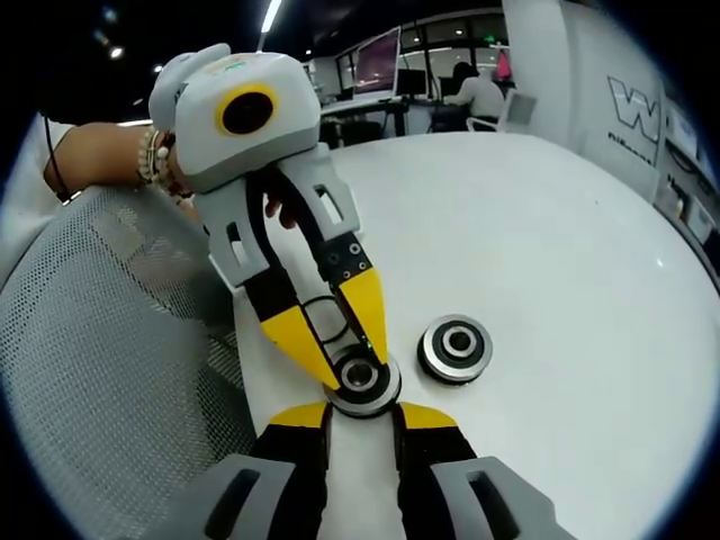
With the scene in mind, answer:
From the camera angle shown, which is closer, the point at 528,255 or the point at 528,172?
the point at 528,255

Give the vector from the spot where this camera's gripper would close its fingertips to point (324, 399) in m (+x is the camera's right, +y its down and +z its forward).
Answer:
(-0.027, 0.006, 0.004)

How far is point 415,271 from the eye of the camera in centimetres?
19.3

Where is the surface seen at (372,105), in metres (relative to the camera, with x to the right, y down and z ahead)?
(0.026, -0.476, 0.494)

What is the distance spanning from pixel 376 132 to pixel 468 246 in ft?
8.02

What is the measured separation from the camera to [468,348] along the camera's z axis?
4.72 inches

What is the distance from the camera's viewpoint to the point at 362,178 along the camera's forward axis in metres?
0.35

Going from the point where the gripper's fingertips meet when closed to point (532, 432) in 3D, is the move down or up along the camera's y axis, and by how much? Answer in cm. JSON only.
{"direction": "down", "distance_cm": 2.4}

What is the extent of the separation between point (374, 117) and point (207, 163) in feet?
8.98

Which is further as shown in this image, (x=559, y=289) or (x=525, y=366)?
(x=559, y=289)

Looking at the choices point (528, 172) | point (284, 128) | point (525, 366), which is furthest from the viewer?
point (528, 172)

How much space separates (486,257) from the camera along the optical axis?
0.20 m

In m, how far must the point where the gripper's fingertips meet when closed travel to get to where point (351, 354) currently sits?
0.03

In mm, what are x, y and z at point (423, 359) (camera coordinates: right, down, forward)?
(34, 41, 126)

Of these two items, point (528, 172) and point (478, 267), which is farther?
point (528, 172)

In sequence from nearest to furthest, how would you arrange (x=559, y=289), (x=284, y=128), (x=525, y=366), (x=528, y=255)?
(x=284, y=128)
(x=525, y=366)
(x=559, y=289)
(x=528, y=255)

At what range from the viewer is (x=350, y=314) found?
12.2 centimetres

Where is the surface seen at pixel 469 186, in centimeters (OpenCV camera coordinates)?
(15.5, -14.5, 30.0)

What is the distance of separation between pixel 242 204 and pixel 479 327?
15.1 centimetres

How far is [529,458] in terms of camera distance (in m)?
0.08

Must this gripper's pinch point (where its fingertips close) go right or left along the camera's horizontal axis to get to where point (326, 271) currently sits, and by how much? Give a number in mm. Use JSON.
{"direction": "left", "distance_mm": 22}

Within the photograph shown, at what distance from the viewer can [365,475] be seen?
9.6 cm

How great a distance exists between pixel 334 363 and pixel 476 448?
0.309 feet

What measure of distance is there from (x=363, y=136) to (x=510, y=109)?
5.167ft

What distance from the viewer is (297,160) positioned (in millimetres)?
119

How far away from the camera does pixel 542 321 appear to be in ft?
0.47

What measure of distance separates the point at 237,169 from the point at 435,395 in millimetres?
165
